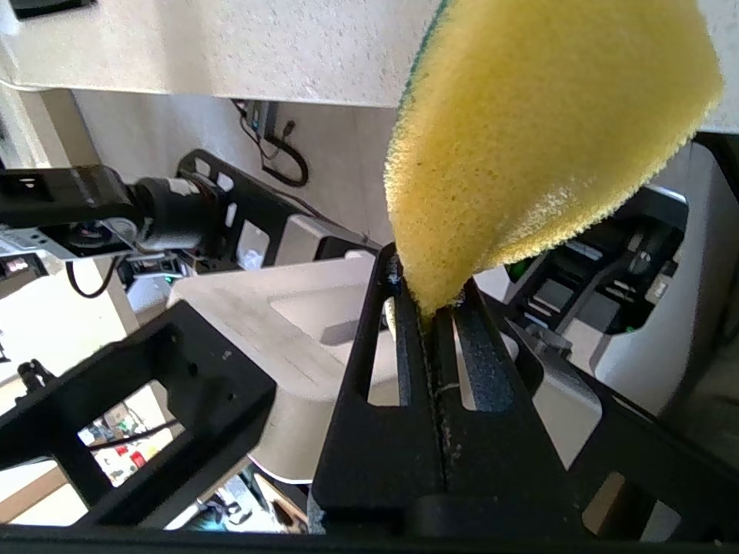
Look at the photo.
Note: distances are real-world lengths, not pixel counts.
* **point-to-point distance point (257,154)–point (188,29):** 154.0 centimetres
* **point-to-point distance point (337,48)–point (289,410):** 27.4 centimetres
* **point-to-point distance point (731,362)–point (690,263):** 38.5 centimetres
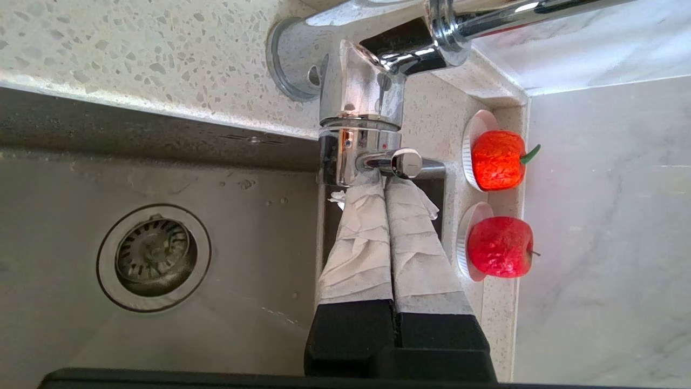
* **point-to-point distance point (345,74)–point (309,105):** 5.9 centimetres
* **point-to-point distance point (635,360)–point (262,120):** 49.5 centimetres
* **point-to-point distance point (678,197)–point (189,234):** 54.6 centimetres
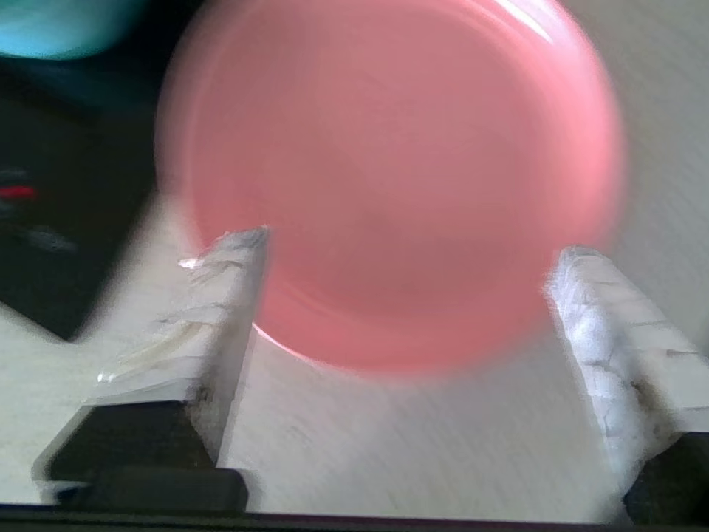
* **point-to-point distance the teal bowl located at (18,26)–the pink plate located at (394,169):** 16.6 centimetres
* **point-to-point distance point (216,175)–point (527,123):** 15.7 centimetres
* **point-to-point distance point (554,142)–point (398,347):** 12.9 centimetres
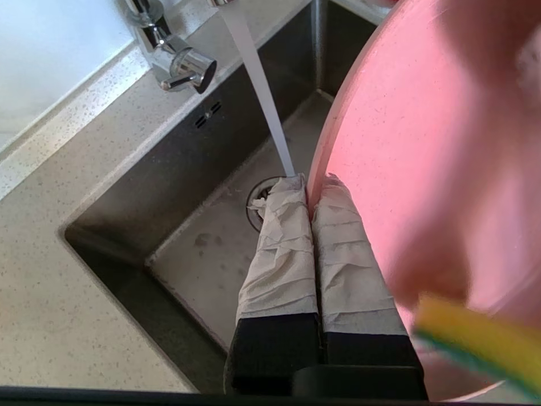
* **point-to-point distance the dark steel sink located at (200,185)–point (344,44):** 31.2 centimetres
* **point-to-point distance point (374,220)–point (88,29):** 41.4 centimetres
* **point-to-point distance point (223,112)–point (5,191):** 29.6 centimetres
